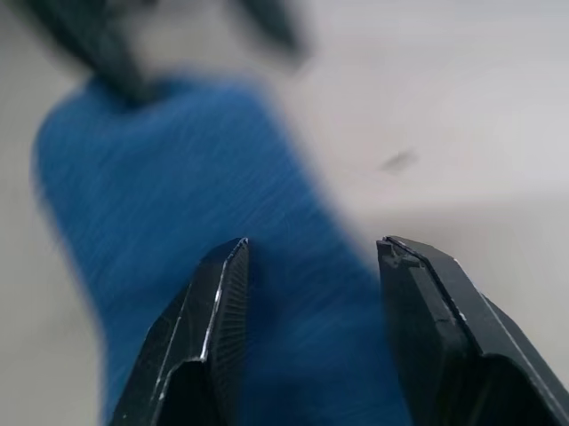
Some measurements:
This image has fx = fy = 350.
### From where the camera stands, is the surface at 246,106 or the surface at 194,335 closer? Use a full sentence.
Measured from the camera, the closer of the surface at 246,106 and the surface at 194,335 is the surface at 194,335.

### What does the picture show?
A blurry, soft-looking blue item lies on a pale surface, with two black gripper fingers in front of it and another dark, blurred shape at the top left.

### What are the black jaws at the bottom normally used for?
They are used for gripping and picking up objects.

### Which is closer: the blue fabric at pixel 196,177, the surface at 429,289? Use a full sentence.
Of the blue fabric at pixel 196,177 and the surface at 429,289, the lower depth value goes to the surface at 429,289.

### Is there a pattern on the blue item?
No, it looks plain blue, with no clear pattern visible in the blur.

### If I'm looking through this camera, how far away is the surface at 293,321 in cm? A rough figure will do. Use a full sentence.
From the lens, the surface at 293,321 is about 9 centimetres away.

